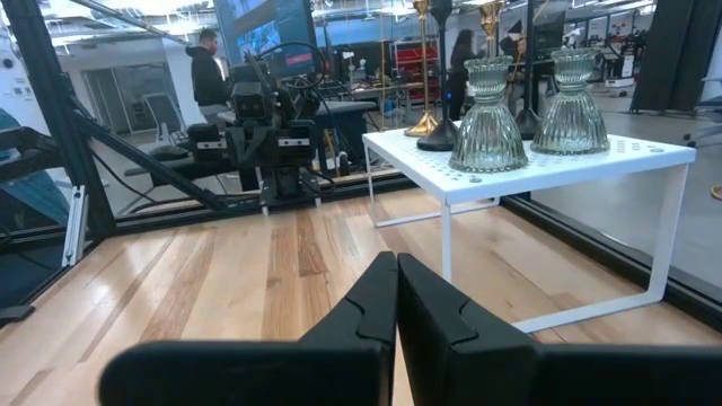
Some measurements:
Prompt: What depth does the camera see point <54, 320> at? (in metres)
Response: About 0.44 m from the camera.

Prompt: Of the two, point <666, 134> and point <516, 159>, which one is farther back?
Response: My answer is point <666, 134>.

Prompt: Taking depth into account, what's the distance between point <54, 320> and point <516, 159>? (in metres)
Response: Roughly 0.56 m in a straight line.

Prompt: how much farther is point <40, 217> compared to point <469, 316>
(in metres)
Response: Around 1.53 m deeper.

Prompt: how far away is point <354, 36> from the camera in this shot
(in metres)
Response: About 4.24 m.

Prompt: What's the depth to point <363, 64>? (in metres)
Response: 4.31 m or so.

